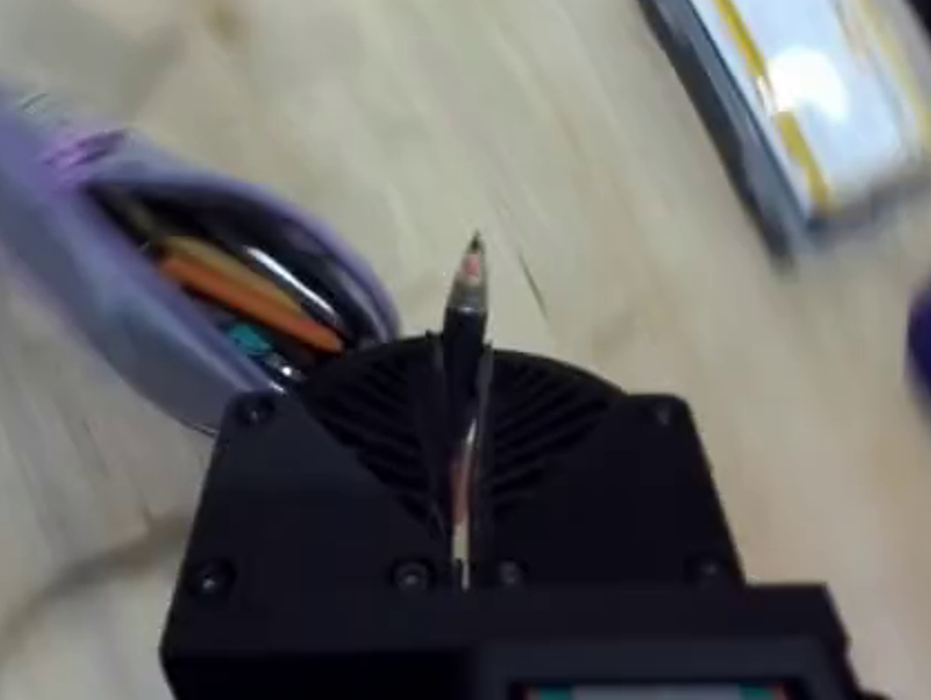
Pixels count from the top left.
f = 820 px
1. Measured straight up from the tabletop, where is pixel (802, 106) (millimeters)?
39 mm.
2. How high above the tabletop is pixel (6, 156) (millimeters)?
85 mm.
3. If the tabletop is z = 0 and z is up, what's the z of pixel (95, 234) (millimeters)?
90 mm.
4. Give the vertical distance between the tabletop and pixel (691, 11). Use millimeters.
36 mm.
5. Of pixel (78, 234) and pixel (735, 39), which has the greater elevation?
Pixel (78, 234).
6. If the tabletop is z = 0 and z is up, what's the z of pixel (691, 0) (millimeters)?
38 mm.
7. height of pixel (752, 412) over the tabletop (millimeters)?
0 mm.
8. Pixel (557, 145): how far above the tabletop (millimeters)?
0 mm.
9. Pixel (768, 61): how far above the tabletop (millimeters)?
39 mm.
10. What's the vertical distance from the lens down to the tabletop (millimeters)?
393 mm.
